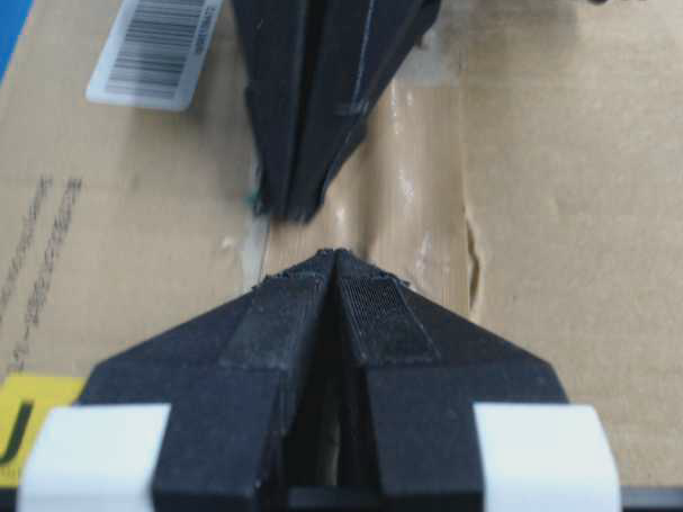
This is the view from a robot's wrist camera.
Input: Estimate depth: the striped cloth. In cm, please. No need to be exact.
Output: This photo doesn't show any striped cloth.
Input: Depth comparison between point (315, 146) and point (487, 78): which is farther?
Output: My answer is point (487, 78).
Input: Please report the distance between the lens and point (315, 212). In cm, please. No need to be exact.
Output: Looks like 16 centimeters.
